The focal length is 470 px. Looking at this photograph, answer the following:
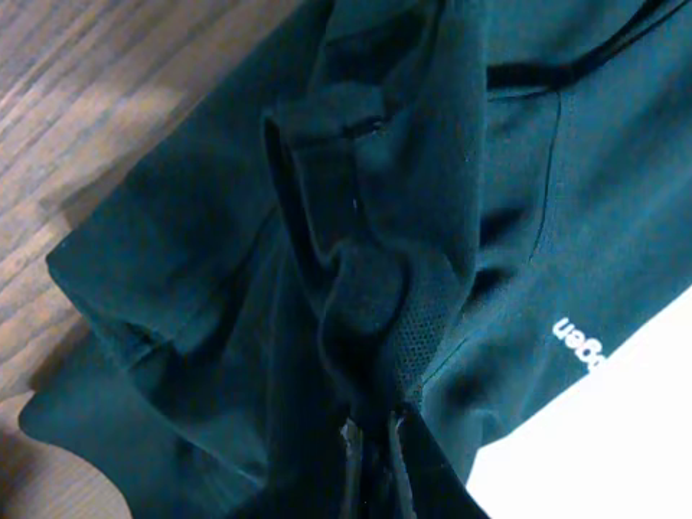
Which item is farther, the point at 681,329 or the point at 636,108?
the point at 681,329

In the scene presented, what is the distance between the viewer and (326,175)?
17.7 centimetres

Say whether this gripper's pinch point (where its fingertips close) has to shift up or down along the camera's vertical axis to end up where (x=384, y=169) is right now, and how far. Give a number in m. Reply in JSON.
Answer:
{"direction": "up", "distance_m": 0.067}

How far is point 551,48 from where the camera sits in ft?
0.580

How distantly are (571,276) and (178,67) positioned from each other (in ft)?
0.611

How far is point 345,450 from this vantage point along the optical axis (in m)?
0.071

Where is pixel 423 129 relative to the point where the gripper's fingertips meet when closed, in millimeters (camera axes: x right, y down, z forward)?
(23, -81, 72)

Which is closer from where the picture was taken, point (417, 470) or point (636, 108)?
point (417, 470)

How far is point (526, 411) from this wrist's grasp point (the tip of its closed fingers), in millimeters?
161

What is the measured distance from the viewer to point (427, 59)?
6.60 inches

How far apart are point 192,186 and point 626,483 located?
278mm

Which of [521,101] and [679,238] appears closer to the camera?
[521,101]

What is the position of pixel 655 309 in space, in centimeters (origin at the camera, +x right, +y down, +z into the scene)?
(14.5, 2.3, 21.0)

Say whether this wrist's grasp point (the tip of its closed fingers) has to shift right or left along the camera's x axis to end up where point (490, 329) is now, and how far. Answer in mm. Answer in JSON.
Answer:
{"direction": "right", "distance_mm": 60}

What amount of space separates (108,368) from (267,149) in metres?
0.125

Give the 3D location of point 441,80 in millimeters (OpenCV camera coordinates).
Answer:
(34, -64, 165)

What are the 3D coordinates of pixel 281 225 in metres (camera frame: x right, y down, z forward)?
(-0.025, -0.014, 0.190)

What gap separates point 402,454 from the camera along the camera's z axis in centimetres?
6.8

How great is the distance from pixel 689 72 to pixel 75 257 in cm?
26.3

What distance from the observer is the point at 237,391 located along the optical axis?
0.204 metres

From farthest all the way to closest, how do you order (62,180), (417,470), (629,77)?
1. (62,180)
2. (629,77)
3. (417,470)

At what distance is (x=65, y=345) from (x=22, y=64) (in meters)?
0.121

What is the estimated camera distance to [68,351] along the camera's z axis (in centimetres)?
22.5

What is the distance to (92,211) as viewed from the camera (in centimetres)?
20.0

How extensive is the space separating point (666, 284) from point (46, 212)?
0.907 feet

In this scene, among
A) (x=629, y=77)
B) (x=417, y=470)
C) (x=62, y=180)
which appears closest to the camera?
(x=417, y=470)

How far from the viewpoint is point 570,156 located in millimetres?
187
